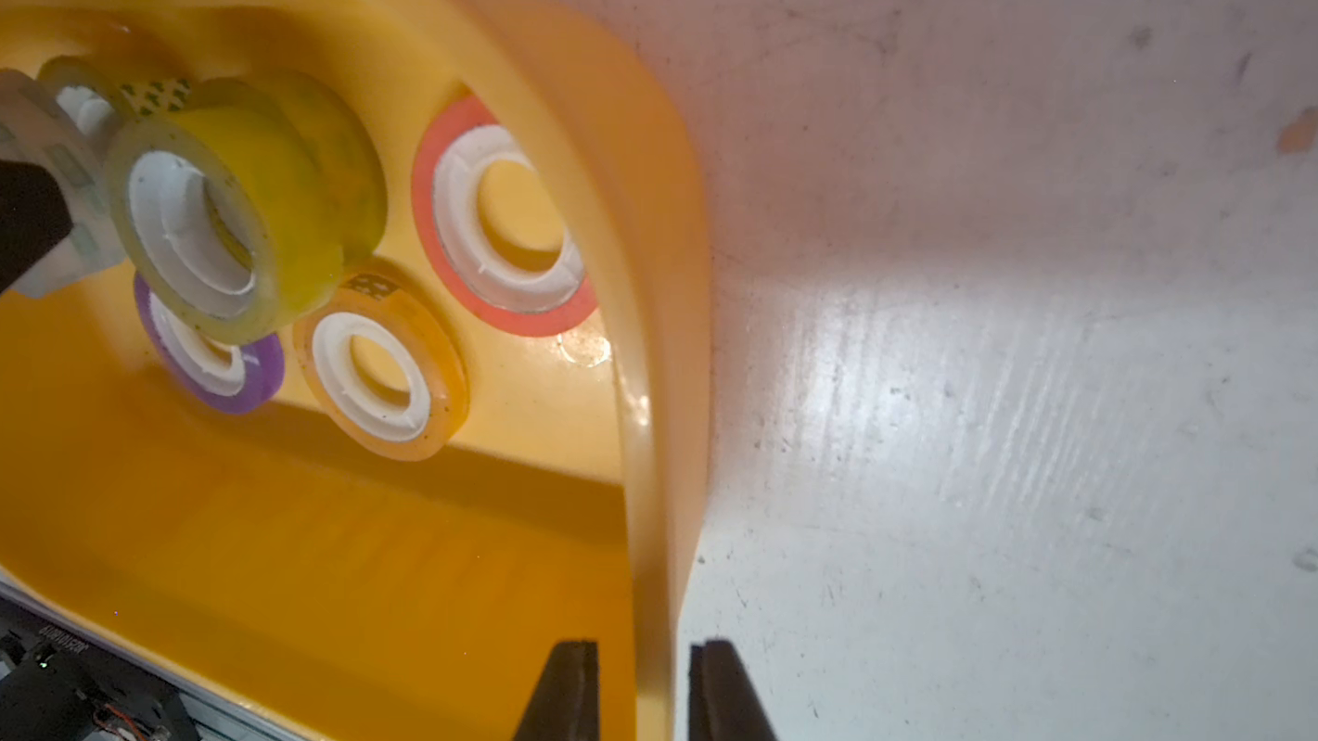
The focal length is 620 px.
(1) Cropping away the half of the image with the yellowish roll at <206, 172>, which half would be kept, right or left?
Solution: right
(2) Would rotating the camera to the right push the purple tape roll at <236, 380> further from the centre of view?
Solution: yes
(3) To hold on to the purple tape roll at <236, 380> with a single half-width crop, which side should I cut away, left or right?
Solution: right
